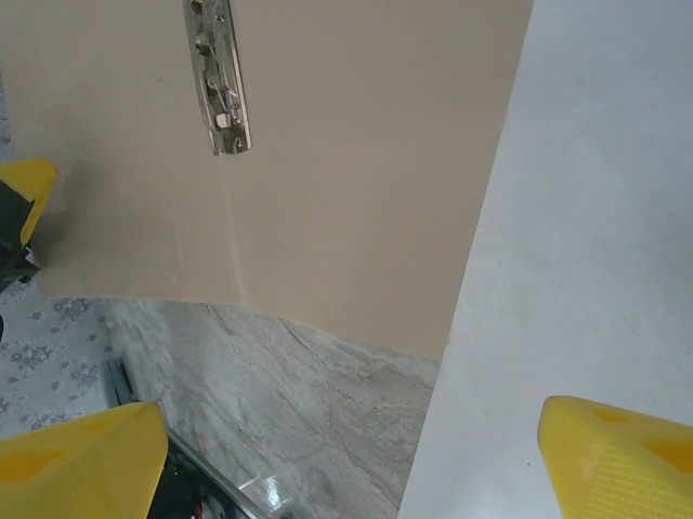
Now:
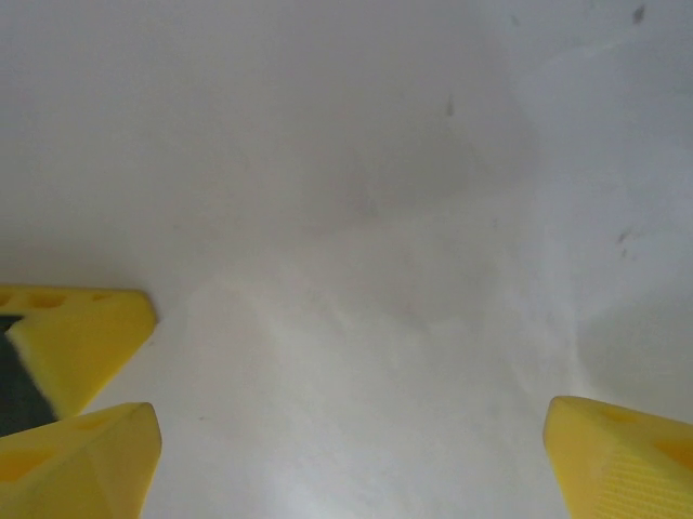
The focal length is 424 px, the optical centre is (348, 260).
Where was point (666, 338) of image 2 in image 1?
out of view
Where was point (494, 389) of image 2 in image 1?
out of view
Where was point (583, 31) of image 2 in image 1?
out of view
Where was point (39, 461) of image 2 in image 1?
on the gripper
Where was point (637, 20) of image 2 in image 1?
out of view
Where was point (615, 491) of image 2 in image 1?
on the gripper
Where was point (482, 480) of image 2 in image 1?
out of view
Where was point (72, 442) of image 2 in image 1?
on the gripper
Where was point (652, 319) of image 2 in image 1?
out of view
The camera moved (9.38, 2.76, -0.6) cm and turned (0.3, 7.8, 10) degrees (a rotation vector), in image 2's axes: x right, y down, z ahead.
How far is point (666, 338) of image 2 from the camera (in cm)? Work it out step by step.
Same point in image 1: out of view, so can't triangulate
Depth ~ 8.9 cm
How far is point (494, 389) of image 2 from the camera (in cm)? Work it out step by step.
Same point in image 1: out of view, so can't triangulate
Depth ~ 11.8 cm
